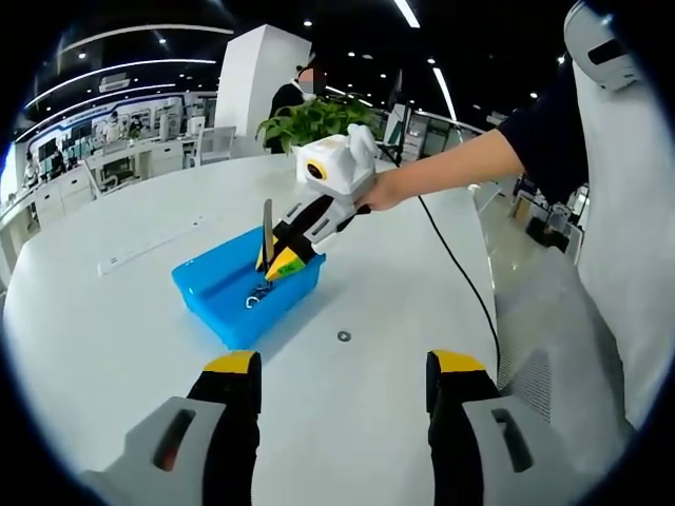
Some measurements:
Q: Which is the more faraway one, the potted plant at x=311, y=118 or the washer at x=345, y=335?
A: The potted plant
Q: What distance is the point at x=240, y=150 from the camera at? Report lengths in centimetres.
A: Around 256.7cm
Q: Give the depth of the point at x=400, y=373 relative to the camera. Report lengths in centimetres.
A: Around 21.1cm
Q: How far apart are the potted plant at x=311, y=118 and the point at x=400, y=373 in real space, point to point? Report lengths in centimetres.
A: Around 67.9cm
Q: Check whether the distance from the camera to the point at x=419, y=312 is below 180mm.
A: No
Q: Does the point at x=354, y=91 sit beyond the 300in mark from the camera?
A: No
